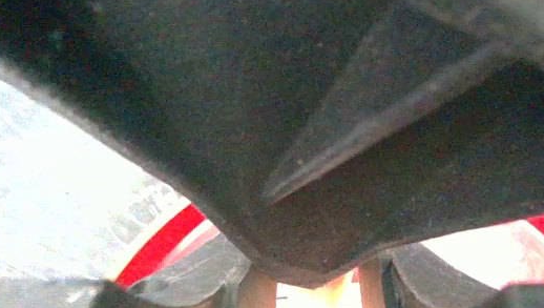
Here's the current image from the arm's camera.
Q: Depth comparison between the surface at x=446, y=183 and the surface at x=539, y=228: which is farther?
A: surface at x=539, y=228
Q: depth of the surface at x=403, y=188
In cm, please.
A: 6.2
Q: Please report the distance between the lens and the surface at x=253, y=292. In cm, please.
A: 8.3
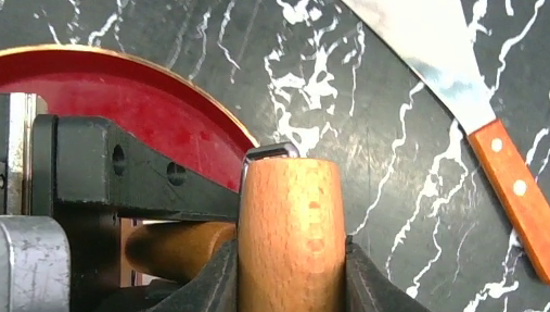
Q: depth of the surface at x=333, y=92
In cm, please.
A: 31.2
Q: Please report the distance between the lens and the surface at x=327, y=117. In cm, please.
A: 31.1
